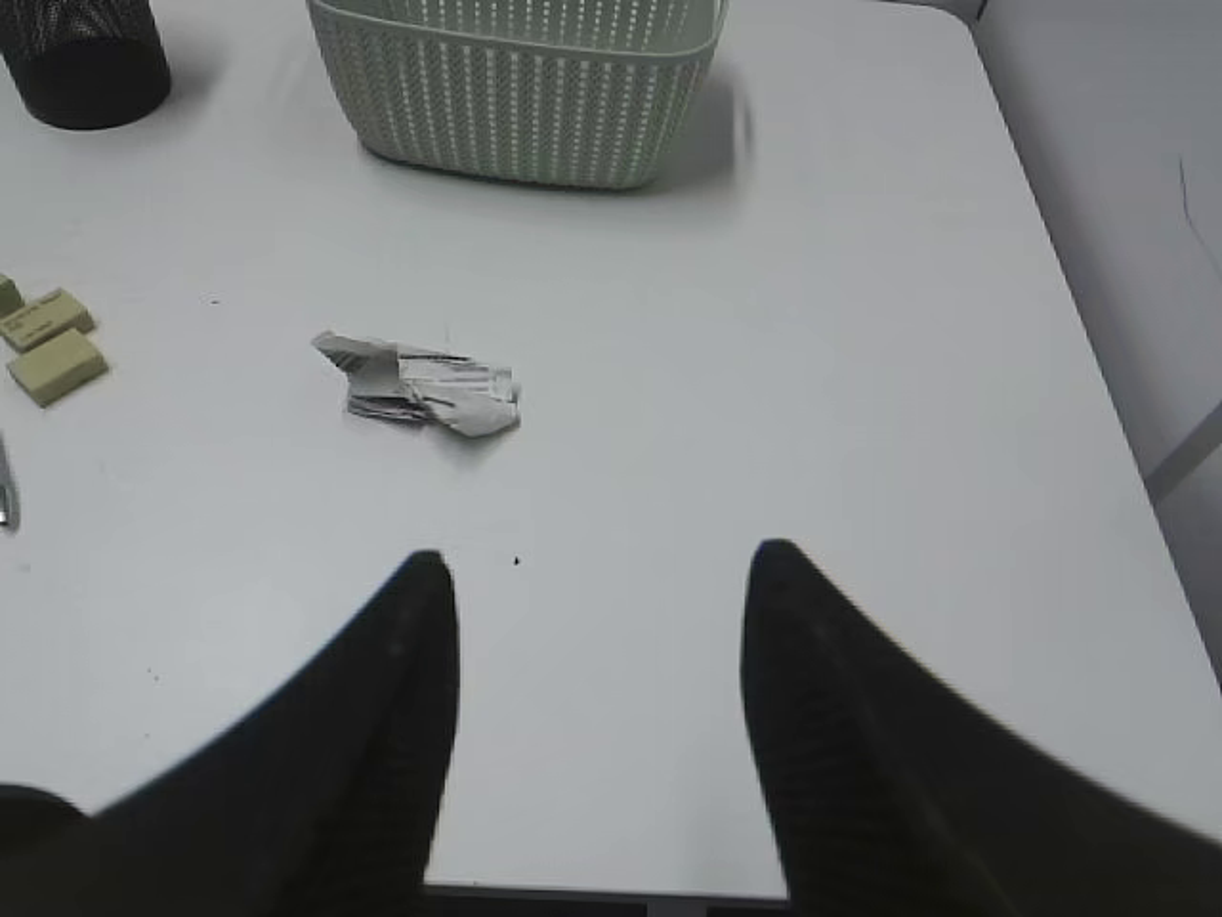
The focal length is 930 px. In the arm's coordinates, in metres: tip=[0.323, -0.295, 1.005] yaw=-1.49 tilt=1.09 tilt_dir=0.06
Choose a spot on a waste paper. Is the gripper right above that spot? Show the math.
Waste paper: pixel (421, 386)
Going straight down, the gripper lands: below the picture
Gap right in the picture ~ -0.064 m
Gap up in the picture ~ 0.209 m
Picture right, in the arm's axes = (cos(yaw), sin(yaw)) = (cos(-1.49), sin(-1.49)) = (0.081, -0.997)
Picture up, in the arm's axes = (-sin(yaw), cos(yaw)) = (0.997, 0.081)
Move = gap right * picture right + gap up * picture up = -0.064 * (0.081, -0.997) + 0.209 * (0.997, 0.081) = (0.203, 0.081) m
New position = tip + move = (0.323, -0.295) + (0.203, 0.081) = (0.526, -0.214) m
Length of the move = sqrt(0.203**2 + 0.081**2) = 0.219 m
Lined up (within 0.02 m)? 0.219 >= 0.02, so no
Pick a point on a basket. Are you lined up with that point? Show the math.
Basket: pixel (514, 88)
Going straight down, the gripper lands: below the picture
Gap right in the picture ~ -0.028 m
Gap up in the picture ~ 0.345 m
Picture right, in the arm's axes = (cos(yaw), sin(yaw)) = (cos(-1.49), sin(-1.49)) = (0.081, -0.997)
Picture up, in the arm's axes = (-sin(yaw), cos(yaw)) = (0.997, 0.081)
Move = gap right * picture right + gap up * picture up = -0.028 * (0.081, -0.997) + 0.345 * (0.997, 0.081) = (0.342, 0.056) m
New position = tip + move = (0.323, -0.295) + (0.342, 0.056) = (0.665, -0.239) m
Length of the move = sqrt(0.342**2 + 0.056**2) = 0.347 m
Lined up (within 0.02 m)? 0.347 >= 0.02, so no
